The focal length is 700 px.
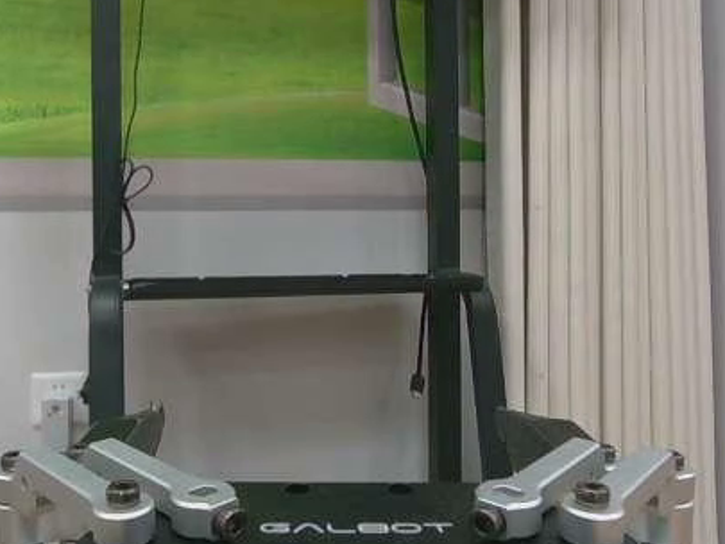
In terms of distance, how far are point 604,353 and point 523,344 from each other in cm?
13.8

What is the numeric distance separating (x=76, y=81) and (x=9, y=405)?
517 mm

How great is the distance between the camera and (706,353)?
121.0 centimetres

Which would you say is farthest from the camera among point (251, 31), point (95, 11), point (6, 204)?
point (251, 31)

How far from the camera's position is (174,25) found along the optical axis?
1.090m

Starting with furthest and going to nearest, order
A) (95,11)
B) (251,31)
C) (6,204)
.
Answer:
(251,31)
(6,204)
(95,11)

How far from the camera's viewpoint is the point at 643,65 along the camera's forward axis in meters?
1.162

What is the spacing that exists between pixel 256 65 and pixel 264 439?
0.618 m

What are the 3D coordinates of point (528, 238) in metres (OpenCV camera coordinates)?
(0.260, -0.052, 1.133)

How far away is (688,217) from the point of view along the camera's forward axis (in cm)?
119.2

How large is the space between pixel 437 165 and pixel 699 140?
1.454ft

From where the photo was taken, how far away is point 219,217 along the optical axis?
3.687ft

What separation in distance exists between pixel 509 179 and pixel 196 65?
1.744 feet

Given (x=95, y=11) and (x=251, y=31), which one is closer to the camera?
(x=95, y=11)

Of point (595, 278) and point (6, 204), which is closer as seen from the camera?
point (6, 204)

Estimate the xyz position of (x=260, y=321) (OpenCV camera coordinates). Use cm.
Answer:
(-17.0, 8.2, 114.8)

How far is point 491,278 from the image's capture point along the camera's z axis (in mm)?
1183

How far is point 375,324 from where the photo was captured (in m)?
1.205

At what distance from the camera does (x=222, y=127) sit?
3.669ft

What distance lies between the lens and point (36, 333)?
1050 mm

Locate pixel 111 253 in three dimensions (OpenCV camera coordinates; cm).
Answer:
(-34.8, -2.6, 94.2)

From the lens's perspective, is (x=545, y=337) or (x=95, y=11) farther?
(x=545, y=337)

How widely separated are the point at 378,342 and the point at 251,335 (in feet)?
0.718
